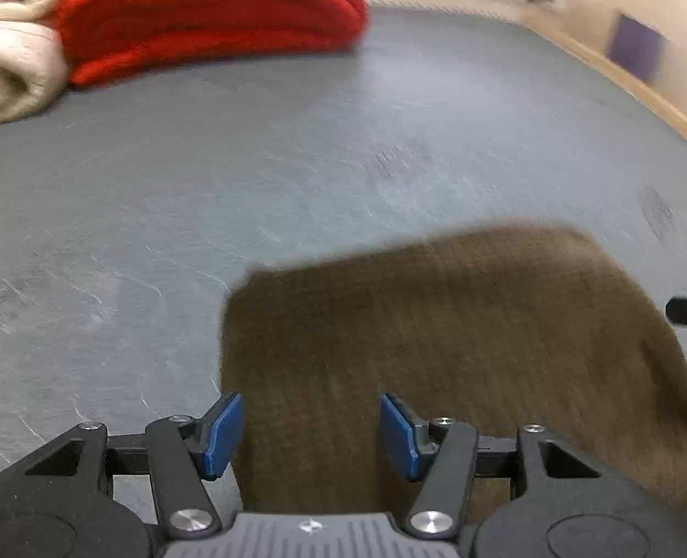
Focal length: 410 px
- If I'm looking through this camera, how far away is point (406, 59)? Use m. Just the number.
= 0.552
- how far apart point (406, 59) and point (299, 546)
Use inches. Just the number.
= 24.9
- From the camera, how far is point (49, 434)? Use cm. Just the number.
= 16.9
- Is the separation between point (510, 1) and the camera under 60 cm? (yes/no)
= No.
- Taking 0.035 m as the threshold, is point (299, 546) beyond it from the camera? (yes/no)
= Yes.
